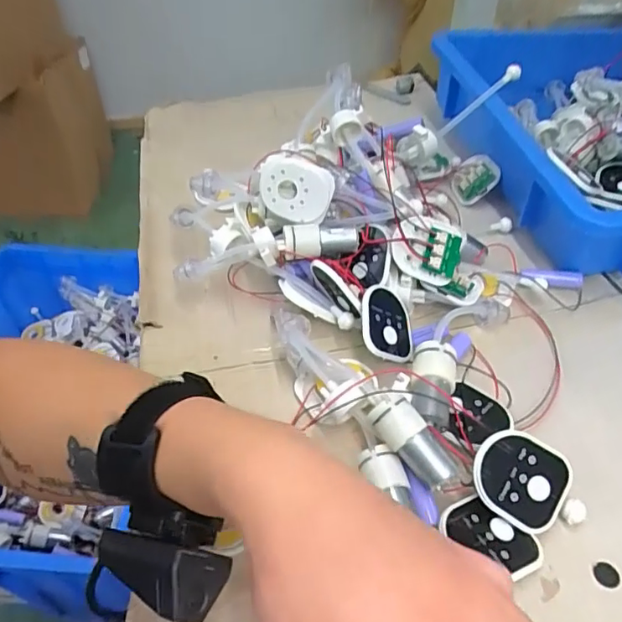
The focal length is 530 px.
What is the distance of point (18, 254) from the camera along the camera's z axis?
99.2 cm

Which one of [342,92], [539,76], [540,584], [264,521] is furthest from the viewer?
[539,76]

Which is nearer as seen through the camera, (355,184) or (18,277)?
(355,184)

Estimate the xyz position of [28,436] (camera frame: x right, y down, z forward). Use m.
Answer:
(-0.145, 0.064, 0.273)

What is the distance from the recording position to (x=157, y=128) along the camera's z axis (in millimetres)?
768

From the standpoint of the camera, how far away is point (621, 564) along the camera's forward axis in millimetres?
302

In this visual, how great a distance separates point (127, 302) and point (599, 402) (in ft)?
2.745

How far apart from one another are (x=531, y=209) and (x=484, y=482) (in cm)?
28.5

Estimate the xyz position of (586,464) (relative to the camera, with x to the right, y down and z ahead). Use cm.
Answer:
(17.8, 10.0, 34.5)

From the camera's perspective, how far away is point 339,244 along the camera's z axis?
0.428 meters

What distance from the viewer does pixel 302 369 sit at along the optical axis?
384mm

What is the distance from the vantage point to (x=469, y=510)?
0.311 meters

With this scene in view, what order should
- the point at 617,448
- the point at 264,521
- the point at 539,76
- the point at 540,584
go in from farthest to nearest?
the point at 539,76 → the point at 617,448 → the point at 540,584 → the point at 264,521

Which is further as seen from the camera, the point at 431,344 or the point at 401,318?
the point at 401,318

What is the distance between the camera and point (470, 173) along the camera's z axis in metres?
0.574

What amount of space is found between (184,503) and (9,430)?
0.108 m

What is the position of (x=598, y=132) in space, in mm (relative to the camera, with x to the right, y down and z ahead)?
(278, -172, 515)

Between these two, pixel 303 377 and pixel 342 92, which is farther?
pixel 342 92

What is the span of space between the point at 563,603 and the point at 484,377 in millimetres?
157

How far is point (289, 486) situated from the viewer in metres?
0.201

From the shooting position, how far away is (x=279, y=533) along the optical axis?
0.618 feet

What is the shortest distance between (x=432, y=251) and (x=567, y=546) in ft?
0.719

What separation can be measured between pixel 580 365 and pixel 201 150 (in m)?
0.591
